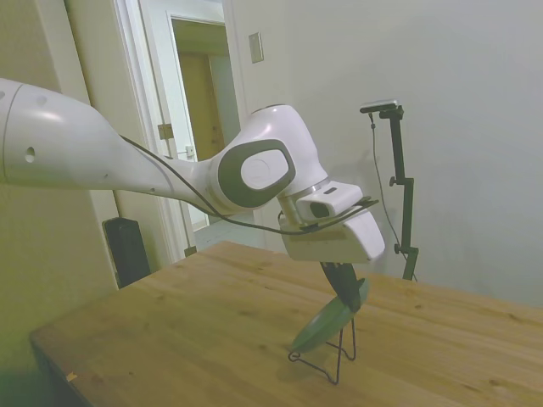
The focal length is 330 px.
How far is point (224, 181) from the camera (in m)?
0.43
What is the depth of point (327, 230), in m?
0.50
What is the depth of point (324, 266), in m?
0.55
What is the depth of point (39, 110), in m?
0.33
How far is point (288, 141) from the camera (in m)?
0.47
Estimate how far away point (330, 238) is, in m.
0.50
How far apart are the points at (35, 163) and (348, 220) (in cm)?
36.1
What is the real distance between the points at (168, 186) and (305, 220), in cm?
21.1
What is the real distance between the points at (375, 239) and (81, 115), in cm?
38.4
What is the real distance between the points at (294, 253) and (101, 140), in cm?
35.5
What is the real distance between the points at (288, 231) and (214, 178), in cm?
19.5
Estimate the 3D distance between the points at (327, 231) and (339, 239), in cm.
2.6
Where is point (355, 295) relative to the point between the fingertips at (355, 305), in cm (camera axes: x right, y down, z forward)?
-0.4, -2.1, -1.4
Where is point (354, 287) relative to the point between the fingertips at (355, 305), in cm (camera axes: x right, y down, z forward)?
-0.5, -3.5, -1.6
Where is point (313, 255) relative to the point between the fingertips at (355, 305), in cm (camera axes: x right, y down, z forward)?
-6.9, -8.3, -0.1
